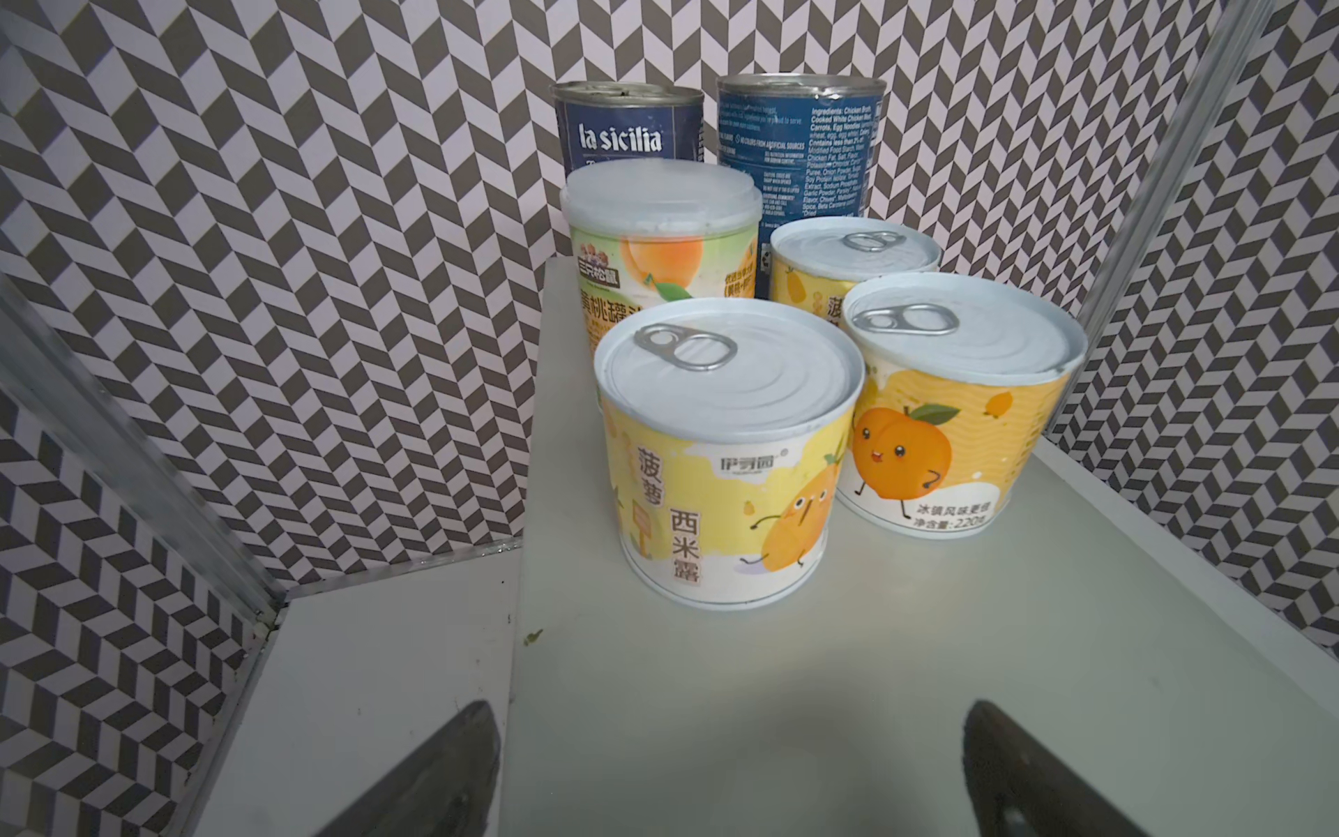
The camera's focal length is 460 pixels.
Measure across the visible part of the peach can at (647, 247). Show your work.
Actual size ≈ 6.8 cm
Opposite edges: (577, 261), (756, 227)
Size in pixels = √((756 − 577)² + (261 − 227)²) = 182 px
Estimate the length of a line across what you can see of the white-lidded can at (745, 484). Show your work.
Actual size ≈ 9.6 cm
Opposite edges: (719, 298), (763, 603)
Size in pixels = √((763 − 719)² + (603 − 298)²) = 308 px
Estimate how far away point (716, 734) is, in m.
0.118
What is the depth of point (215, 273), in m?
0.396
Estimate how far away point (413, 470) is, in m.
0.546
